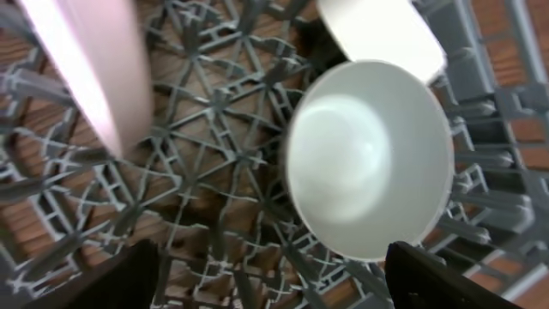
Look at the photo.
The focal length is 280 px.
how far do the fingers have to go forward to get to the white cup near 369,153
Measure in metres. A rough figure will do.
0.14
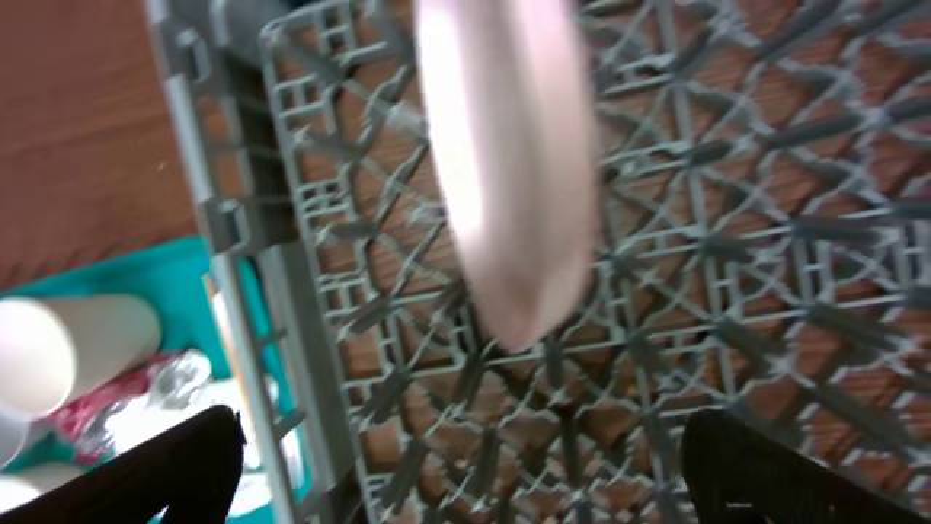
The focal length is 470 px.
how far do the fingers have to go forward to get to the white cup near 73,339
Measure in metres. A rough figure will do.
0.17
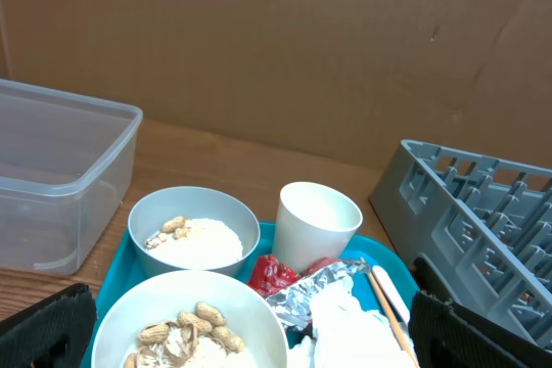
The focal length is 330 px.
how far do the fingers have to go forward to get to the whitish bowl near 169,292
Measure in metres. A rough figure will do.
0.11
